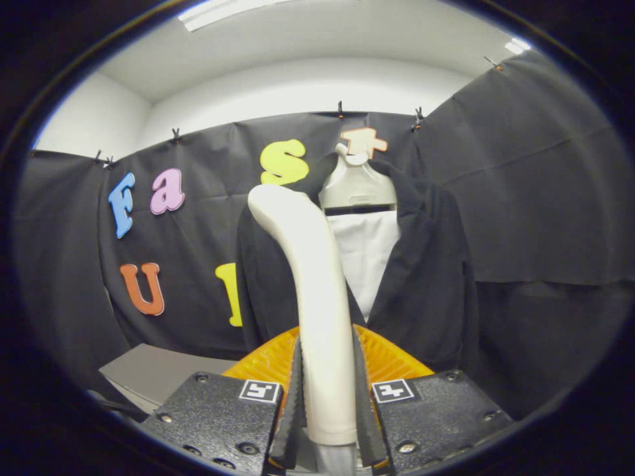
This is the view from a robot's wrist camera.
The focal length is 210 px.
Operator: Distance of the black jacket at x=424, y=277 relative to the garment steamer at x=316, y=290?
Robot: 27.2 cm
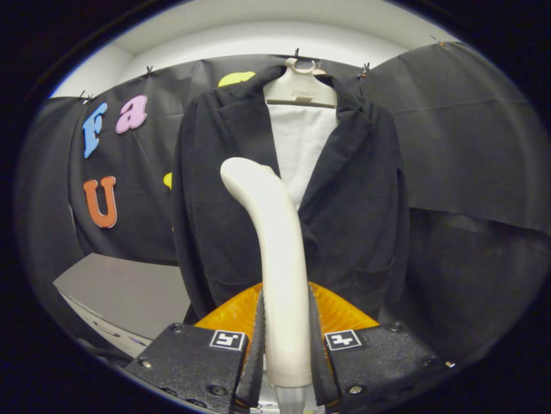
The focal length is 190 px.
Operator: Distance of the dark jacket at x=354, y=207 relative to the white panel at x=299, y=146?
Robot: 13.9 cm
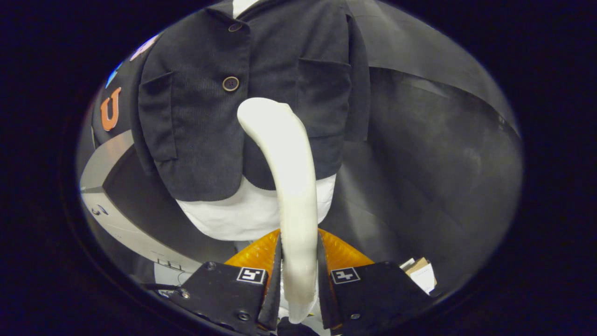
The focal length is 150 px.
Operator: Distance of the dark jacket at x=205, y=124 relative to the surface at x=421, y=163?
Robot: 46.4 cm
